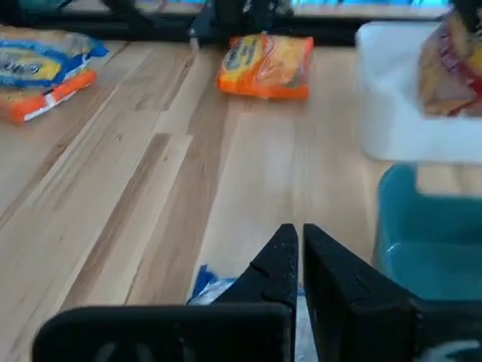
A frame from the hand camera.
**With a barrier placed midway between the blue-and-yellow packet located at [16, 56] and the orange Maruchan packet located at [266, 61], which side of it in the image, right or left, would the arm reach to grab the blue-and-yellow packet located at [16, 56]?
a: left b: right**
a: left

**Suppose the frame gets spun around a half turn. Would the orange Maruchan packet located at [266, 61] then be to the right or left of the blue-and-yellow packet located at [16, 56]?
a: right b: left**
b: left

